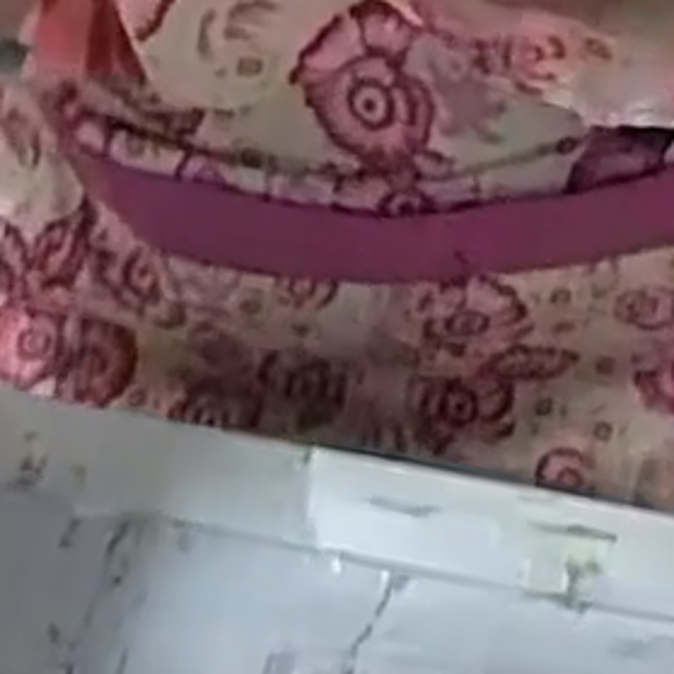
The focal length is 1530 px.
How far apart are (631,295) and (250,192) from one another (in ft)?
0.314

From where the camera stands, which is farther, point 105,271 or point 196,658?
point 105,271

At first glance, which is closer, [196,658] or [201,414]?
[196,658]

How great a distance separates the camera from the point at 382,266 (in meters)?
0.368

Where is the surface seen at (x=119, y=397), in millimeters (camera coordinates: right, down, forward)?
(-62, 17, 438)

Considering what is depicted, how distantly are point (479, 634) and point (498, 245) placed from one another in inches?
3.57

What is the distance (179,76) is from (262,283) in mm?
97

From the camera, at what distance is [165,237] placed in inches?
15.44

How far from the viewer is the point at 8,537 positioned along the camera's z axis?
36.8 centimetres

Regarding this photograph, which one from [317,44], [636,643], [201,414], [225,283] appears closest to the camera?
[317,44]

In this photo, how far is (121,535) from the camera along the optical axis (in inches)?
14.41

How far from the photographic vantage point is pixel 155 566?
363 mm

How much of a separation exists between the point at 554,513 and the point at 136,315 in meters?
0.125

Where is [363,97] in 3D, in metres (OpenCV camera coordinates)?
(0.006, -0.052, 0.341)

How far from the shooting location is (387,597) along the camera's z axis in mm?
356

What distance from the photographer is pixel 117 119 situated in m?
0.375

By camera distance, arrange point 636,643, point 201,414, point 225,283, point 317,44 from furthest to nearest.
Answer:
point 201,414, point 225,283, point 636,643, point 317,44

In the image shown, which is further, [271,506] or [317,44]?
[271,506]

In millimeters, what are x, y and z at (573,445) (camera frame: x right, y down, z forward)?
(66, 30, 423)

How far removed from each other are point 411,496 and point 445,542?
1.4 centimetres

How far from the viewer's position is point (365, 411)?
434 millimetres

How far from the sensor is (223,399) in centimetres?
43.4

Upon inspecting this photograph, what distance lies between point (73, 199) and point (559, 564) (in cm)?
16.5
